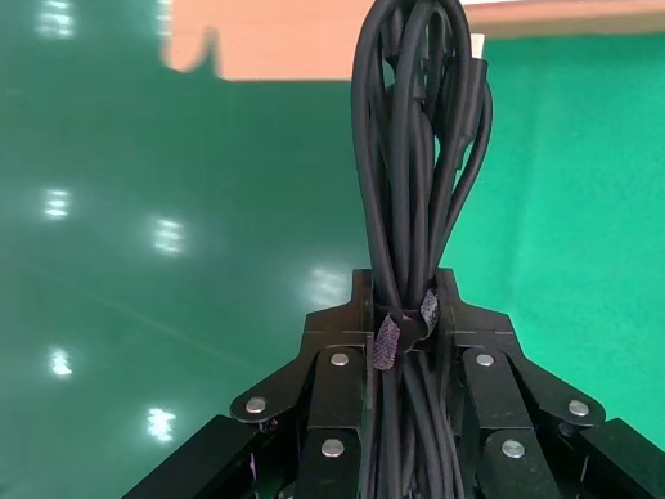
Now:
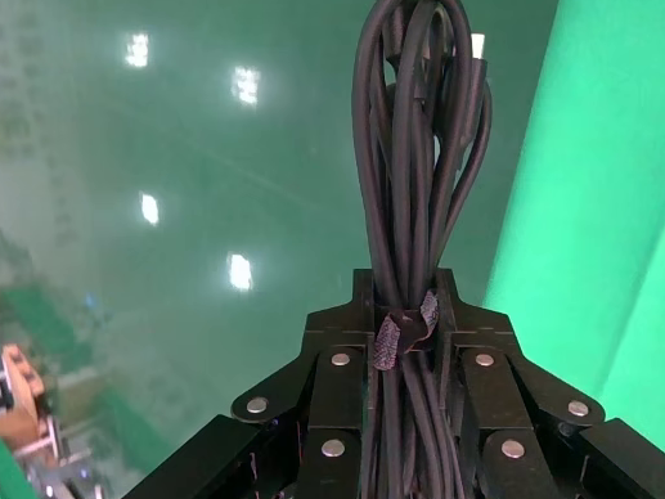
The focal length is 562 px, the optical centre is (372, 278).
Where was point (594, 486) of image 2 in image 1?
on the gripper
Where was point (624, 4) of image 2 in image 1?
hidden
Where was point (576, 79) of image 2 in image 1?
hidden
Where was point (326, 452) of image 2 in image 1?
on the gripper
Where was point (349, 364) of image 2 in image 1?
on the gripper
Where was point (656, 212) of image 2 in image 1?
hidden
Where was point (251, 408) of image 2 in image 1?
on the gripper
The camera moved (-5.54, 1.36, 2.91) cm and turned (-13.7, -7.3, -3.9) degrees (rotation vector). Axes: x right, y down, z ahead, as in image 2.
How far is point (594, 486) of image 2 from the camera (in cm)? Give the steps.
Same point in image 1: it moves with the camera, so can't triangulate
Depth by eye ≈ 10.0 cm
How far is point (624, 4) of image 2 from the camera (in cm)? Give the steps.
Same point in image 1: hidden, so can't triangulate
Depth by eye ≈ 35.2 cm
